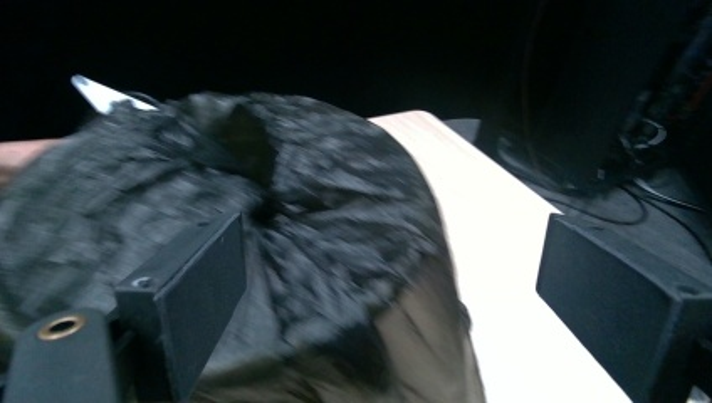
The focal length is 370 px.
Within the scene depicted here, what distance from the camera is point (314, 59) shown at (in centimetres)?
125.9

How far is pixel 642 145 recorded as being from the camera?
156.6cm

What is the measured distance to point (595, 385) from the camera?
32.0 centimetres

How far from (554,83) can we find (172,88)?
1.41 metres

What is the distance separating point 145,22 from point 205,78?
0.21m

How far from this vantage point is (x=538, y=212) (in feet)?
1.64

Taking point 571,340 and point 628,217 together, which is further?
point 628,217

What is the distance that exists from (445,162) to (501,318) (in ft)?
0.93

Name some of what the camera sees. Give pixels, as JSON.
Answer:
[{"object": "blurred black bag", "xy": [319, 219]}]

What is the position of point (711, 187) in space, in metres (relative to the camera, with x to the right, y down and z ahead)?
(1.478, -0.065, 1.503)

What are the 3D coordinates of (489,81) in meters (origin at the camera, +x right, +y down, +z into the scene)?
(0.595, -0.536, 1.602)

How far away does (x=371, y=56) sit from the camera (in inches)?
52.93

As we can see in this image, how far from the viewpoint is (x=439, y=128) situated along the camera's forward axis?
2.215 ft

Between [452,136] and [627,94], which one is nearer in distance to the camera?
[452,136]

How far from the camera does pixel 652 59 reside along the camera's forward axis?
122.9cm

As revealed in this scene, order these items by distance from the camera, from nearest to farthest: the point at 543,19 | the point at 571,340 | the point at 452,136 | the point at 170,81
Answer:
the point at 571,340 → the point at 452,136 → the point at 170,81 → the point at 543,19

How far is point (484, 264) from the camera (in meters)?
0.42

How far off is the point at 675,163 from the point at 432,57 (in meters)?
1.28
